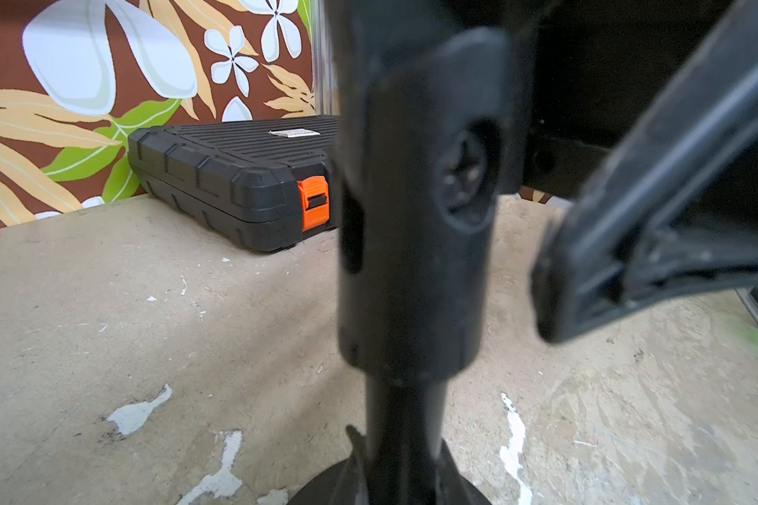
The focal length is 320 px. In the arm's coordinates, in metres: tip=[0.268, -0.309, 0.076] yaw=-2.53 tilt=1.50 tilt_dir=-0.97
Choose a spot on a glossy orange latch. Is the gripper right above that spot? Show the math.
Glossy orange latch: pixel (314, 187)
Where the gripper would land: below the picture
Offset right in the picture ≈ -0.091 m
Offset up in the picture ≈ 0.279 m
Picture right, in the arm's axes = (cos(yaw), sin(yaw)) = (cos(-2.53), sin(-2.53)) = (-0.819, -0.574)
Picture up, in the arm's axes = (-sin(yaw), cos(yaw)) = (0.574, -0.819)
Move = offset right * picture right + offset up * picture up = -0.091 * (-0.819, -0.574) + 0.279 * (0.574, -0.819) = (0.235, -0.176) m
Target = tip + move = (0.268, -0.309) + (0.235, -0.176) = (0.503, -0.485) m
Distance to move = sqrt(0.235^2 + (-0.176)^2) = 0.294 m
Lined up (within 0.02 m)? 0.294 >= 0.02, so no
